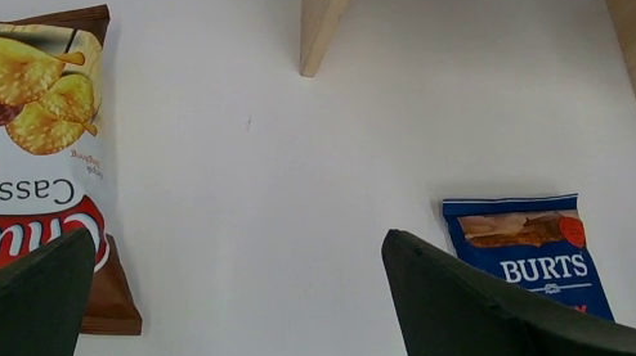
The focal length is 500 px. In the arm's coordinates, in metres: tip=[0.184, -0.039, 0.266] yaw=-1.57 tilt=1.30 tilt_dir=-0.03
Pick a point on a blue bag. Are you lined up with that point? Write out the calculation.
Blue bag: at (525, 240)
Where the gripper would land, going straight down: (200, 347)
Gap right in the picture ≈ 0.276 m
Gap up in the picture ≈ 0.092 m
Picture right, in the arm's axes = (cos(yaw), sin(yaw)) = (cos(-1.57), sin(-1.57)) = (0.001, -1.000)
Picture up, in the arm's axes = (-sin(yaw), cos(yaw)) = (1.000, 0.001)
Move = gap right × picture right + gap up × picture up = 0.276 × (0.001, -1.000) + 0.092 × (1.000, 0.001) = (0.092, -0.276) m
New position = tip + move = (0.184, -0.039) + (0.092, -0.276) = (0.276, -0.315) m
Distance to move = √(0.092² + (-0.276)²) = 0.291 m
Lined up (within 0.02 m)? 0.291 ≥ 0.02, so no
